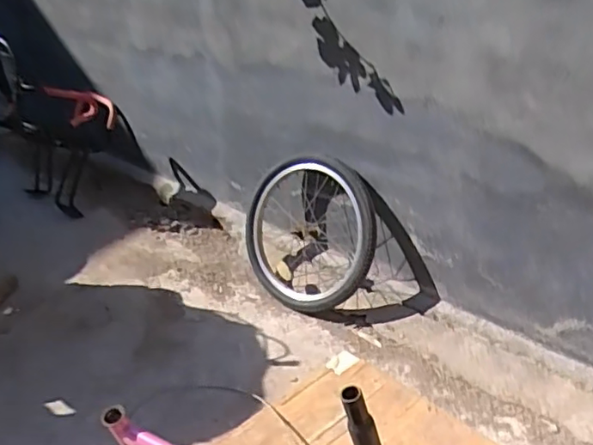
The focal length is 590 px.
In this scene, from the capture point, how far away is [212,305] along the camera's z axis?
165.0 cm

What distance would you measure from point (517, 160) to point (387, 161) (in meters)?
0.337

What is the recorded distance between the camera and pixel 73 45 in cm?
192.5

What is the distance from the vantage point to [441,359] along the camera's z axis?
1.417 meters

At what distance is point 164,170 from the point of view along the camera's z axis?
2.024m

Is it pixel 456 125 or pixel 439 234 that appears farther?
pixel 439 234

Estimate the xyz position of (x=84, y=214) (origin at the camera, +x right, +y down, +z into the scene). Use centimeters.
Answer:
(-69.5, -1.8, 202.1)

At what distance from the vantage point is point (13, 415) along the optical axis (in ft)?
4.436

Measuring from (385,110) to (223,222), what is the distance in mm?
734

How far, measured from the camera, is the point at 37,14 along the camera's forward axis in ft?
6.525

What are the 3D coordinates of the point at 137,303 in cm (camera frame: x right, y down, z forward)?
(-43.8, 23.0, 165.2)

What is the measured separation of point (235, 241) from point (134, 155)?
47.7 cm

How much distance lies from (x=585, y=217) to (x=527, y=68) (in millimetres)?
320

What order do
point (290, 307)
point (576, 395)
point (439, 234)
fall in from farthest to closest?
point (290, 307)
point (439, 234)
point (576, 395)

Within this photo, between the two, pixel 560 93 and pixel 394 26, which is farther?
pixel 394 26

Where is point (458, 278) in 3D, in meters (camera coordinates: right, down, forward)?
(0.404, 0.142, 1.445)

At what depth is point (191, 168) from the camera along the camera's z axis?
1947 millimetres

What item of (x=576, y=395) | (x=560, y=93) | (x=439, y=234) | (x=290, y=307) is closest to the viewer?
(x=560, y=93)

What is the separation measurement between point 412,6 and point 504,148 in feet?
1.131

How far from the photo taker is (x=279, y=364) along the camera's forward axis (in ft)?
4.714

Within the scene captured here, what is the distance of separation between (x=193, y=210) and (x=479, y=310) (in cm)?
100.3

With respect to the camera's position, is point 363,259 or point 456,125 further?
point 363,259

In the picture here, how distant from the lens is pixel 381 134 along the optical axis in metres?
1.453
